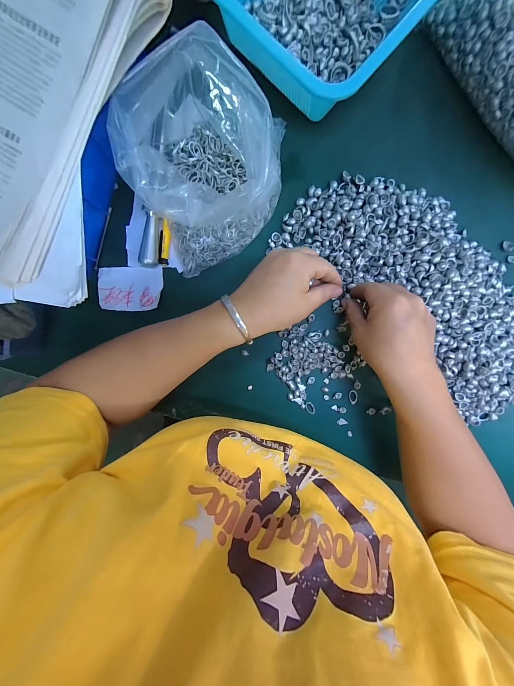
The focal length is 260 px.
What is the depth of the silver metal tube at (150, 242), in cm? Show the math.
Endpoints: (150, 211), (148, 267)
Real size: about 6.5 cm
Size in pixels = sqrt((150 - 148)^2 + (267 - 211)^2) = 56 px
Distance = focal length * real size / size in pixels = 260 * 6.5 / 56 = 30.2 cm
